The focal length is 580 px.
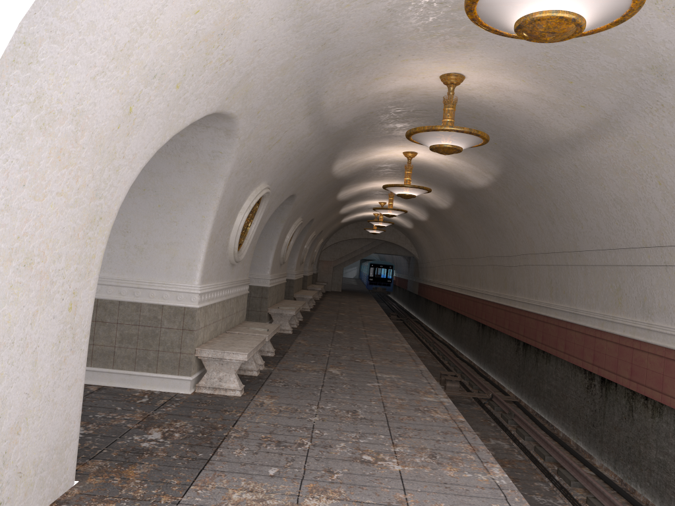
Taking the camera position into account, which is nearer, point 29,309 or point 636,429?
point 29,309

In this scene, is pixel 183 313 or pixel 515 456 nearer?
pixel 183 313

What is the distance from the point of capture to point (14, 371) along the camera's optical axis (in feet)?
9.94

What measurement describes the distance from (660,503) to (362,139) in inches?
268

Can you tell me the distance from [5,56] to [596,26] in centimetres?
320

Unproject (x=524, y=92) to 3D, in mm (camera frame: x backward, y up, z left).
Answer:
(-7085, 1945, -2265)

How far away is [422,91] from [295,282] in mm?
12024

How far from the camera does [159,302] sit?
6618 millimetres

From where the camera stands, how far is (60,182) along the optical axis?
3123 mm

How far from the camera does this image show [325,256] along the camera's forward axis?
3209 cm

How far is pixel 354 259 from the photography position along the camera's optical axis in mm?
33608

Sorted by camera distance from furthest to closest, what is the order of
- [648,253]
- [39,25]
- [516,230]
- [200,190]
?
[516,230], [648,253], [200,190], [39,25]

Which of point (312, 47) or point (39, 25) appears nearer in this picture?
point (39, 25)

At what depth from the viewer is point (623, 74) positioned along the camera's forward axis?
5.60m

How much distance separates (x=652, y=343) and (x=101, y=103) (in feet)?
22.9

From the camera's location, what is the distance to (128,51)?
10.2 feet

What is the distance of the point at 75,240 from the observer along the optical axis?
11.4ft

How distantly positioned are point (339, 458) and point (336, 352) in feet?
18.8

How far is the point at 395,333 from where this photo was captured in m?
14.6

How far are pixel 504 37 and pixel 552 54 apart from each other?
53 centimetres

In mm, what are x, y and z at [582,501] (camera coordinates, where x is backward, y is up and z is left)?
(-7197, -3064, -3015)

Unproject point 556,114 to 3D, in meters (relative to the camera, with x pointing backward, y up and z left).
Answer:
(-7.24, 1.72, -2.71)

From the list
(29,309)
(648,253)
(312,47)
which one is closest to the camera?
(29,309)
